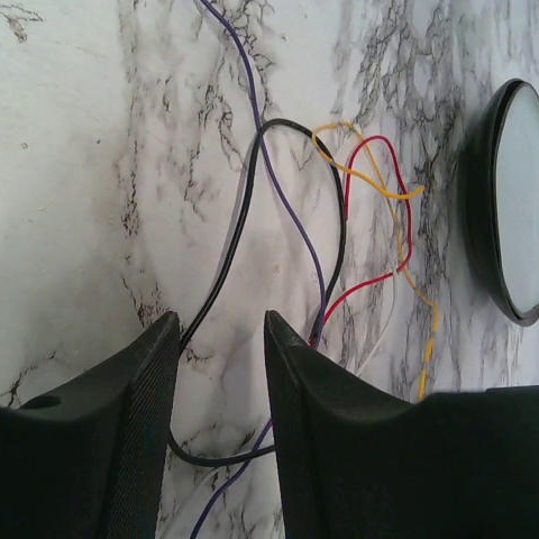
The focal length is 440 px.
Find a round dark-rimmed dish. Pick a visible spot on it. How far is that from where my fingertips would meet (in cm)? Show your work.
Where the fingertips would meet: pixel (212, 325), depth ~ 14.9 cm
Round dark-rimmed dish: pixel (508, 173), depth ~ 35.5 cm
Ahead = object depth - fingertip depth = 35.5 - 14.9 = 20.6 cm
Right of the fingertips ~ 23.3 cm
Down from the fingertips ~ -9.8 cm
Distance = sqrt(ahead**2 + right**2 + down**2) = sqrt(20.6**2 + 23.3**2 + (-9.8)**2) = 32.6 cm
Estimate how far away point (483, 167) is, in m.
0.313
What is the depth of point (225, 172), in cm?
17.1
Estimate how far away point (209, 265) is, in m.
0.165
